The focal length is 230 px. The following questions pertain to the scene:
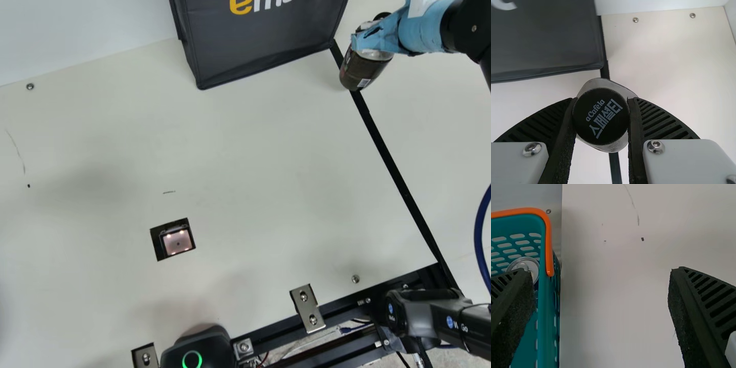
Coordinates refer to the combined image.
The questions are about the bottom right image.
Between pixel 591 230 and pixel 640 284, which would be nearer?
pixel 640 284

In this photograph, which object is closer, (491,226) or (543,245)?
(543,245)

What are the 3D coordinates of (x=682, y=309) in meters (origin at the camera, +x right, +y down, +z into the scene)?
(0.028, 0.013, 0.095)

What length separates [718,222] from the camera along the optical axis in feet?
1.138

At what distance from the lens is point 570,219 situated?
0.382 m

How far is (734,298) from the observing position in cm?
8.7

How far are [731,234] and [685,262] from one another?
0.273ft

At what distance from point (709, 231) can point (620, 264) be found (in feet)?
0.469

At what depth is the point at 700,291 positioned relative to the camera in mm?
97

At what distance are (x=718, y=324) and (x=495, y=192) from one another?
0.580 m

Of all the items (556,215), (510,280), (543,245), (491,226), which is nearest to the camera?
(510,280)

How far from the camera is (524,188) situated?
520 millimetres

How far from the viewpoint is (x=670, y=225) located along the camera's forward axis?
1.167ft

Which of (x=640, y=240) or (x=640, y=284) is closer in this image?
(x=640, y=284)

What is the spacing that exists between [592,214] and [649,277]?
0.144m

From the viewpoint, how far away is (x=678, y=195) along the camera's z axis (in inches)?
14.70

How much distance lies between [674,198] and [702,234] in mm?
79

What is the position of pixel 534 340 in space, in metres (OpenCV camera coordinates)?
(-0.151, 0.123, 0.459)

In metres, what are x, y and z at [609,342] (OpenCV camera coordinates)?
(-0.005, 0.083, 0.306)

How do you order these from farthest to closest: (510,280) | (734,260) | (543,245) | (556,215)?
1. (556,215)
2. (734,260)
3. (543,245)
4. (510,280)

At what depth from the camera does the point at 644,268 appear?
0.336m

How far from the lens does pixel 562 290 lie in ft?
1.114

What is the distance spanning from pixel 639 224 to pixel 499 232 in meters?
0.230
